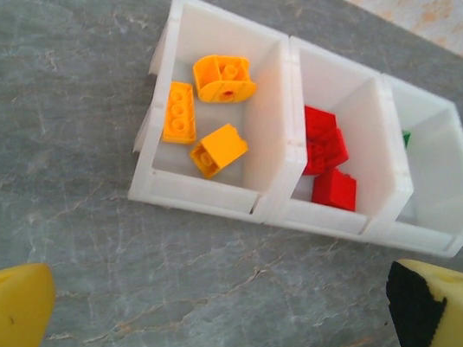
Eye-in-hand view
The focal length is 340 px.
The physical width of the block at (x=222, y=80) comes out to 55 mm.
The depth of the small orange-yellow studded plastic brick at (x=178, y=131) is 318 mm.
